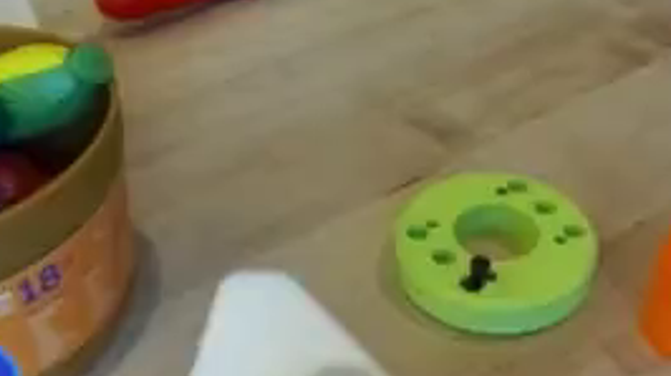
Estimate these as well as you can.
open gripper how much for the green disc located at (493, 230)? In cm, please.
roughly 8.5 centimeters

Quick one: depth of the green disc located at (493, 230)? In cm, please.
41.8 centimeters from the camera.

